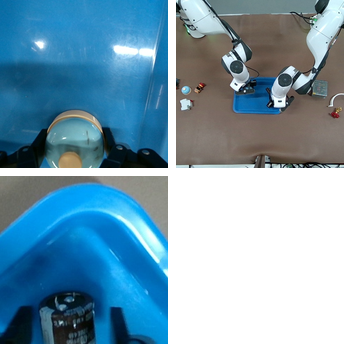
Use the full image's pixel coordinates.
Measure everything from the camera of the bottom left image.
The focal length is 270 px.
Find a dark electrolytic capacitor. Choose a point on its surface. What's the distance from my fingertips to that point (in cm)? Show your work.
Where the fingertips would meet: pixel (70, 330), depth ~ 16.4 cm
Dark electrolytic capacitor: pixel (69, 340), depth ~ 13.4 cm
Ahead = object depth - fingertip depth = 13.4 - 16.4 = -3.0 cm
Right of the fingertips ~ 0.2 cm
Down from the fingertips ~ -0.7 cm
Straight-line distance = sqrt(ahead**2 + right**2 + down**2) = sqrt((-3.0)**2 + 0.2**2 + (-0.7)**2) = 3.1 cm
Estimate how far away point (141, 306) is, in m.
0.165
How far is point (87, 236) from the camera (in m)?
0.151
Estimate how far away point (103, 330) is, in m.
0.164
